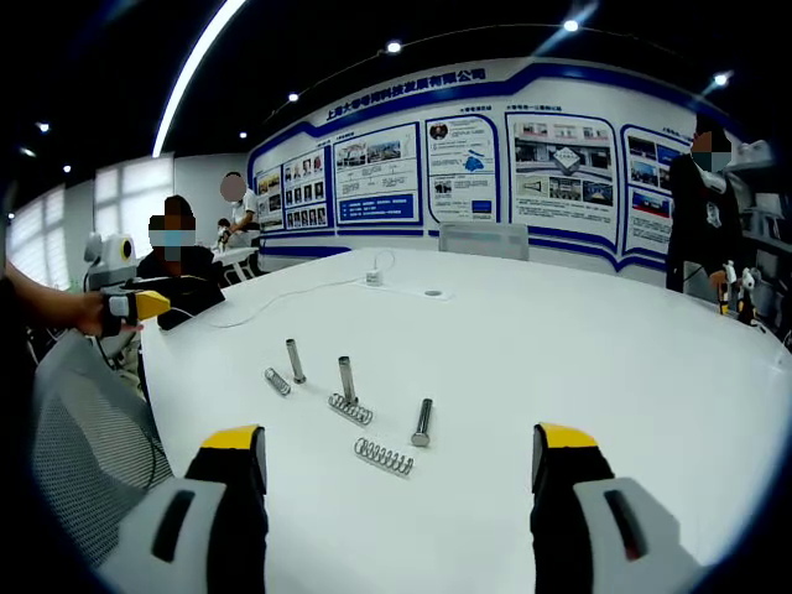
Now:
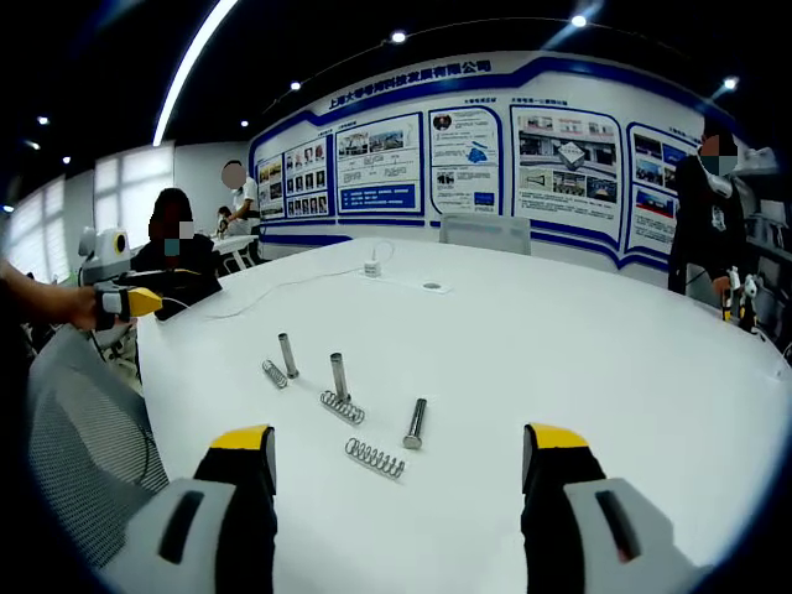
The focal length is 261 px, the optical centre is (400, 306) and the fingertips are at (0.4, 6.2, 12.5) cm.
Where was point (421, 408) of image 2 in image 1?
[427, 408]
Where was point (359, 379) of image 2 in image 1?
[366, 381]
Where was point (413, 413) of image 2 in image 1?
[420, 413]
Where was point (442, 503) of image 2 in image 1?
[451, 498]
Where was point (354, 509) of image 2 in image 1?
[364, 506]
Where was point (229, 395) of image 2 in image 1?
[234, 401]
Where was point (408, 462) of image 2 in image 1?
[417, 459]
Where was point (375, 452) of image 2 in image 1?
[384, 451]
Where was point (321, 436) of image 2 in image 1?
[328, 437]
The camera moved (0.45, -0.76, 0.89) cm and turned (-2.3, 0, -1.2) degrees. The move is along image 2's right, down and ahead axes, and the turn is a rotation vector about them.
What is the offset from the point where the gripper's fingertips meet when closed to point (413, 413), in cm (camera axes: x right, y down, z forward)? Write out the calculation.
Same point in image 1: (420, 413)
Lens distortion: small
Without the rotation = (420, 413) rotated by (2.3, 0, 1.2) degrees = (418, 401)
Disparity in y = 401 − 413 = -12 px
Pixels from centre = 401 − 306 = 95 px
Depth = (focal length × move down − pixels from centre × move ahead) ÷ disparity = (261 × (-0.76) − 95 × 0.89) ÷ (-12) = (-198.36 − 84.55) ÷ (-12) = -282.91 ÷ (-12) = 23.6 cm
Right of the camera ≈ 1.3 cm
Down from the camera ≈ 10.4 cm
Offset = (right, down, depth) − fingertips = (1.3, 10.4, 23.6) − (0.4, 6.2, 12.5) = (0.9, 4.2, 11.1) cm
Between the fingers? no
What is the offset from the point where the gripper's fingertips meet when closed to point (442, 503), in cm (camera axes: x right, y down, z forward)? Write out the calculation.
Same point in image 1: (451, 498)
Lens distortion: too large to triangulate
Estimated depth ≈ 15.3 cm
Right of the camera ≈ 3.1 cm
Down from the camera ≈ 14.8 cm
Offset = (right, down, depth) − fingertips = (3.1, 14.8, 15.3) − (0.4, 6.2, 12.5) = (2.7, 8.6, 2.8) cm
Between the fingers? no
